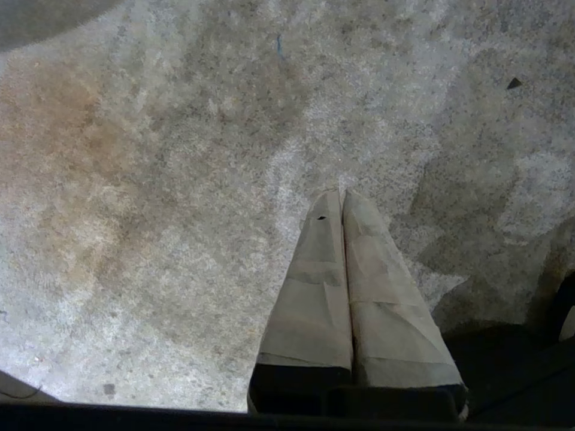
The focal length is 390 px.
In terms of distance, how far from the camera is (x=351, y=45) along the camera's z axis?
40.1 centimetres

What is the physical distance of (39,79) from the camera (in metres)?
0.45

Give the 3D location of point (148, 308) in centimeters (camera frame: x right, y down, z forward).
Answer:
(-18.9, 12.8, 53.4)

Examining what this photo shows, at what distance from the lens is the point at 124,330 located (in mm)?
550

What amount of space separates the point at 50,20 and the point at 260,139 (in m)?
0.26

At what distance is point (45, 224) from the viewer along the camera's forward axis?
19.96 inches

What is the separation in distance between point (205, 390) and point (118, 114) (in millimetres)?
400

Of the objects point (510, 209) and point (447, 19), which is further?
point (510, 209)

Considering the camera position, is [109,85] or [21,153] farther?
[21,153]

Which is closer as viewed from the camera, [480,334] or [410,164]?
[410,164]

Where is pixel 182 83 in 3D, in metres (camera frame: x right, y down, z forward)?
(-0.115, -0.145, 0.431)

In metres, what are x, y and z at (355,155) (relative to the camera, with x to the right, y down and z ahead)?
(0.077, -0.068, 0.438)

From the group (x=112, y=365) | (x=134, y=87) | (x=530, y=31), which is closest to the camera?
(x=530, y=31)

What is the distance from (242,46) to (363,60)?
12.8 centimetres

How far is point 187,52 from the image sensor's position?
16.56 inches

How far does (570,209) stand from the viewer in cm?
43.3

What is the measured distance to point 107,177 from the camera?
47.7 centimetres

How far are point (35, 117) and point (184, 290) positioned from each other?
0.27 metres

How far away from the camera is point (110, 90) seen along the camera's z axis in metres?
0.44

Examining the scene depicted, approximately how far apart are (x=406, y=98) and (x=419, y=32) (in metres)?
0.07

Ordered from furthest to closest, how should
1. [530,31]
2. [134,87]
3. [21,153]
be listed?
[21,153] > [134,87] > [530,31]

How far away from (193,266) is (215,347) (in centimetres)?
12.7

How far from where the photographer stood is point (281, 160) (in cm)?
44.8
